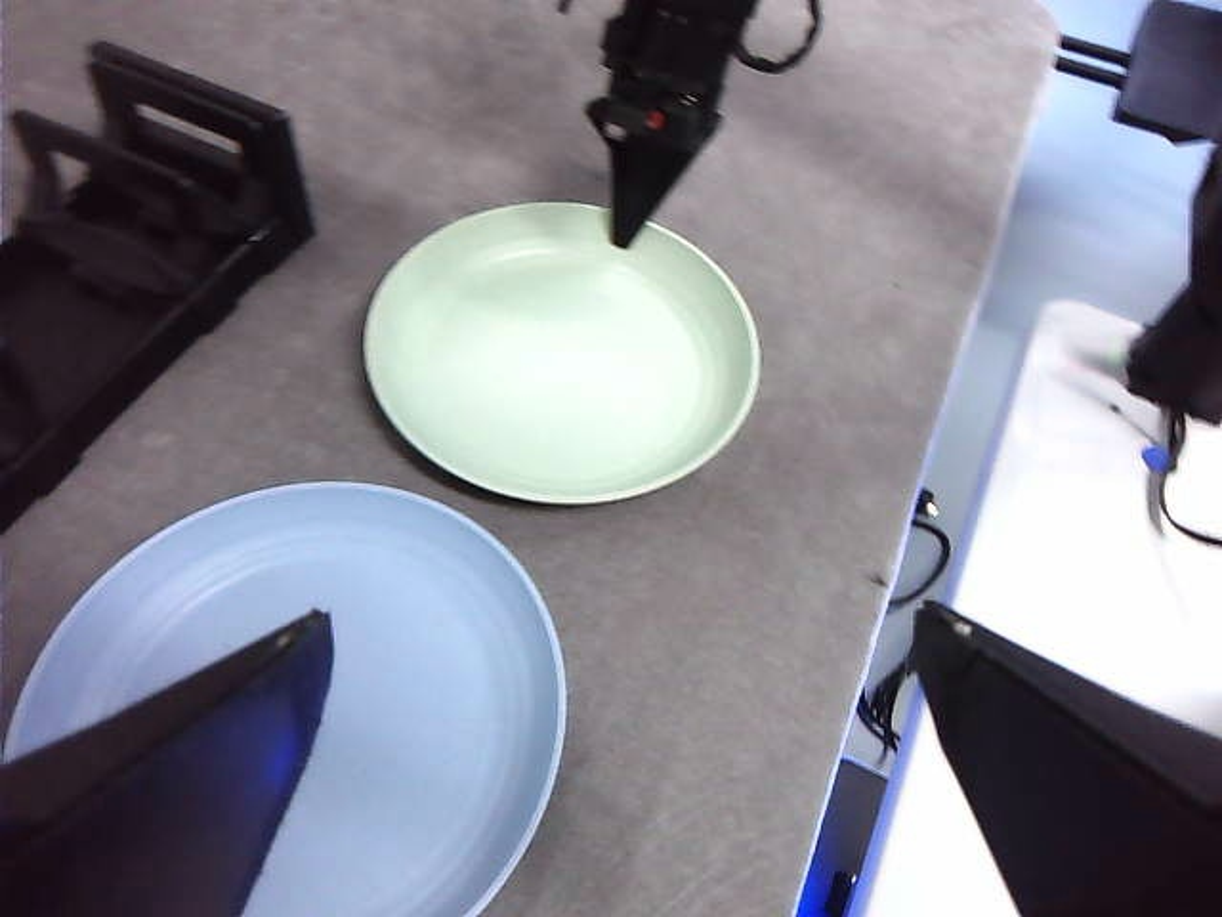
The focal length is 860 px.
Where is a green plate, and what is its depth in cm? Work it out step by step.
Pixel: (562, 367)
Endpoints: (365, 353), (758, 353)
Size in the image = 758 - 365 = 393 px
Physical size ≈ 20.5 cm
Distance = focal length * physical size / size in the image = 860 * 20.5 / 393 = 44.9 cm
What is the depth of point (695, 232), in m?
0.54
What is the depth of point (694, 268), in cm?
50.3
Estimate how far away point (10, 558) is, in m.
0.38
